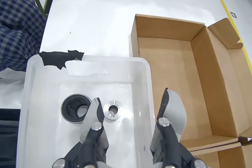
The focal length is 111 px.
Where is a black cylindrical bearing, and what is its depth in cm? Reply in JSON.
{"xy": [74, 111], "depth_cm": 22.7}
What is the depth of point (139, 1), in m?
0.370
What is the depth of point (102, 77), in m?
0.250
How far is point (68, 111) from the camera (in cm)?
19.3
